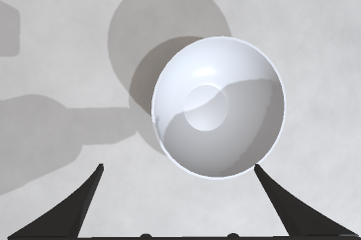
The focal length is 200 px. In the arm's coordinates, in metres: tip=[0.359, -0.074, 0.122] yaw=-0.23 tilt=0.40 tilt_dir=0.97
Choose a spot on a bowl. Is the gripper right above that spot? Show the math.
Bowl: at (218, 108)
Spot straight below the gripper: (160, 137)
Gap right in the image ≈ 0.093 m
Gap up in the image ≈ 0.034 m
Image right, in the arm's axes = (cos(yaw), sin(yaw)) = (cos(-0.23), sin(-0.23)) = (0.974, -0.228)
Image up, in the arm's axes = (-sin(yaw), cos(yaw)) = (0.228, 0.974)
Move = gap right × image right + gap up × image up = 0.093 × (0.974, -0.228) + 0.034 × (0.228, 0.974) = (0.098, 0.012) m
Target = tip + move = (0.359, -0.074) + (0.098, 0.012) = (0.457, -0.062) m
Distance to move = √(0.098² + 0.012²) = 0.099 m
Lined up (within 0.02 m)? 0.099 ≥ 0.02, so no
